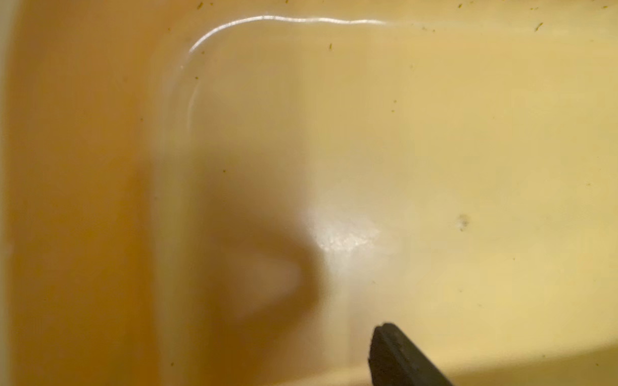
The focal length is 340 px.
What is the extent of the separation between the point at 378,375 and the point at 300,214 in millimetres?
46

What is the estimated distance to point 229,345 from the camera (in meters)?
0.12

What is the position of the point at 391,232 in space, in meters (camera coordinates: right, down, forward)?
(0.027, 0.012, 0.127)

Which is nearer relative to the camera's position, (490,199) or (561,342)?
(490,199)

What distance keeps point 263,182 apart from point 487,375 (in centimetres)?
11.5

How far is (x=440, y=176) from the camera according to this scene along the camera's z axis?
13.0 cm

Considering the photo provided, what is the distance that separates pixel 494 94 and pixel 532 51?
0.02 meters

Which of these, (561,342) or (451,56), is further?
(561,342)

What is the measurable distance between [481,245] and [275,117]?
0.295ft

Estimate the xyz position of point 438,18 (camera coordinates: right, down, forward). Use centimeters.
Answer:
(4.2, -5.4, 11.5)

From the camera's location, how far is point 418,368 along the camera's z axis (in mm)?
85

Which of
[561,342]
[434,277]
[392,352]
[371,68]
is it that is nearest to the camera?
[392,352]

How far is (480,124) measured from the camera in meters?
0.13

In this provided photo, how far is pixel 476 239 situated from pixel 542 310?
0.140 feet

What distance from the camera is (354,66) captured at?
111mm

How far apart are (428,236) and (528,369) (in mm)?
71

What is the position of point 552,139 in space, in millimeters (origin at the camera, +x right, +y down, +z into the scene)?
(88, -20, 142)

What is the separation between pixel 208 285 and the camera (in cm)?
10.9

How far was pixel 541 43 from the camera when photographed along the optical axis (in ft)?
0.43

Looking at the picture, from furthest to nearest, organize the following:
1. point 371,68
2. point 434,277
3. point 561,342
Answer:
point 561,342 > point 434,277 > point 371,68

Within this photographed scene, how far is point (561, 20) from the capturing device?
13.1cm

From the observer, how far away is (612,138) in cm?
15.2

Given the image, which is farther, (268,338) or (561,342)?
(561,342)
